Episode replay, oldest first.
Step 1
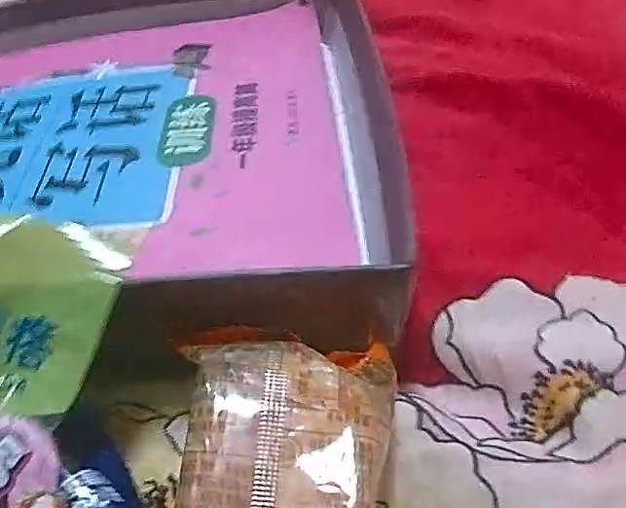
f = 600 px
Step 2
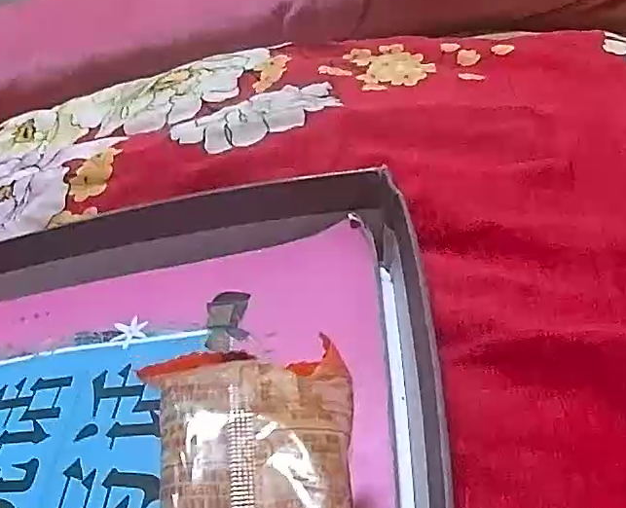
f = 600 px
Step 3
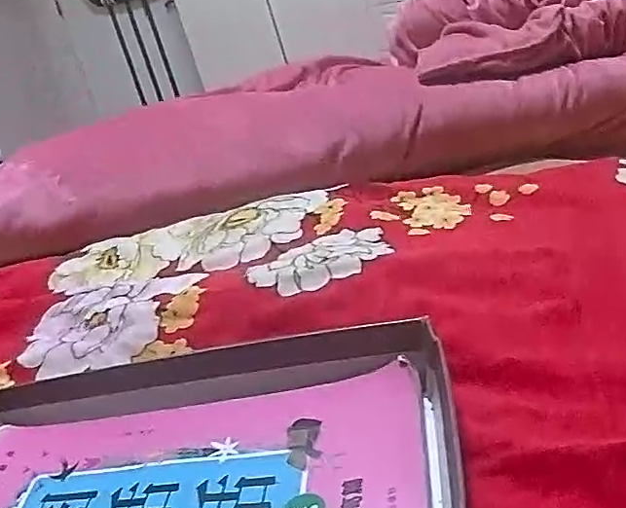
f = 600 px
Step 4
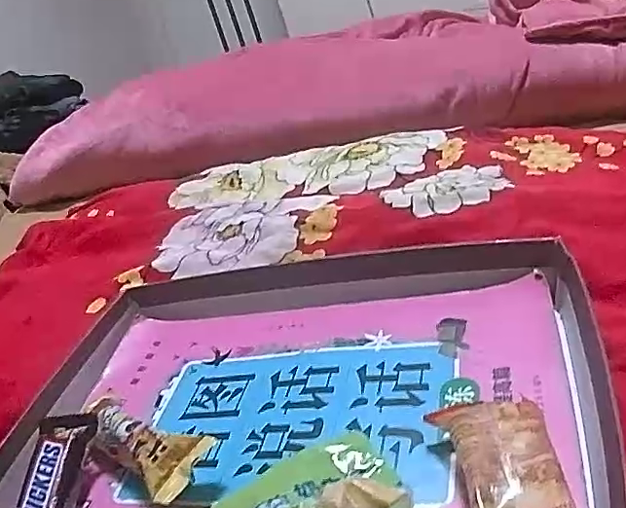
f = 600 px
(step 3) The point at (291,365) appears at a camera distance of 330 millimeters.
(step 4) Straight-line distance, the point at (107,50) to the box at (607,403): 3230 millimeters.
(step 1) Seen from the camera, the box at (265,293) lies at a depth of 130 millimeters.
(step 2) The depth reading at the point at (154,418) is 195 millimeters.
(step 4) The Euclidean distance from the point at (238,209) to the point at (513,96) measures 358 millimeters.
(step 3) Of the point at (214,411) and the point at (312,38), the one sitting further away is the point at (312,38).
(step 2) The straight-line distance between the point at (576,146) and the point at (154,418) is 237 millimeters.
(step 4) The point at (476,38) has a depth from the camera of 743 millimeters.
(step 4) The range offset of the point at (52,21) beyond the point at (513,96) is 1923 millimeters.
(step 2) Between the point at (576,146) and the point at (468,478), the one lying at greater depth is the point at (576,146).
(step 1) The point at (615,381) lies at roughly 130 millimeters from the camera.
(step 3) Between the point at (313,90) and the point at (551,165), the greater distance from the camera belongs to the point at (313,90).
